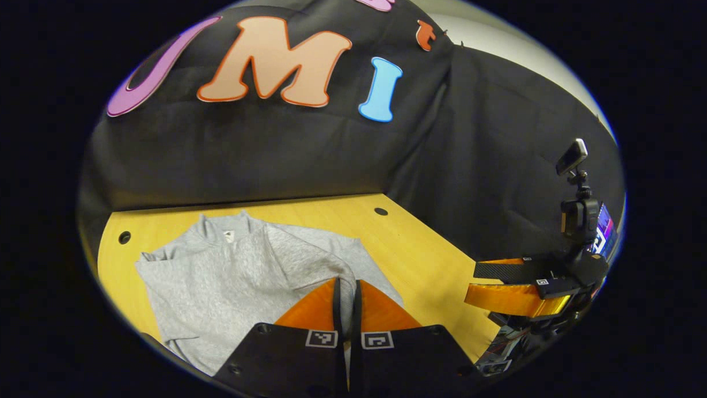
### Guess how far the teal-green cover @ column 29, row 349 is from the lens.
no teal-green cover in this image

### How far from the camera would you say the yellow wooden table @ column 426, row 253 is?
18.6 in

